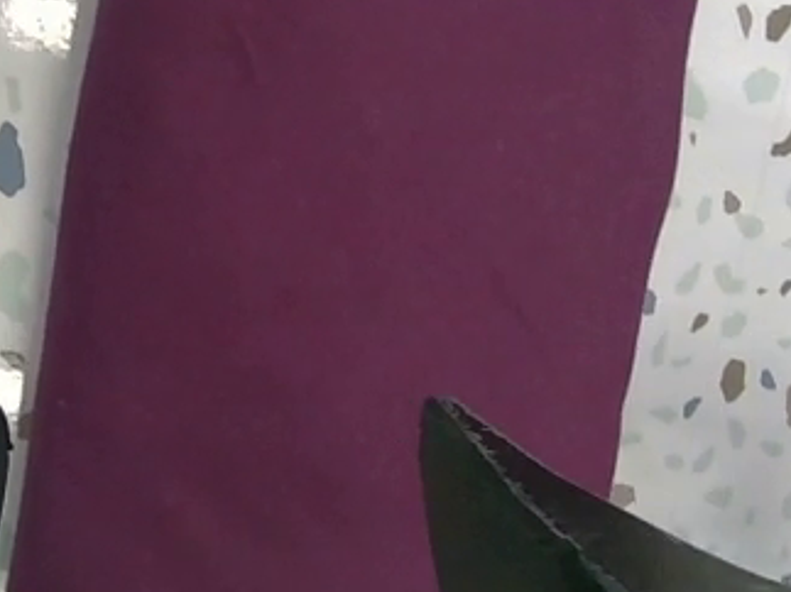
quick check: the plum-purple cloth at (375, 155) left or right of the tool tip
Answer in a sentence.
The side of the gripper that the plum-purple cloth at (375, 155) is on is the right.

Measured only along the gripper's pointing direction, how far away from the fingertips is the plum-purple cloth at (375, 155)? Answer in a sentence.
The approach-axis offset between the TCP and the plum-purple cloth at (375, 155) is 5.1 inches.

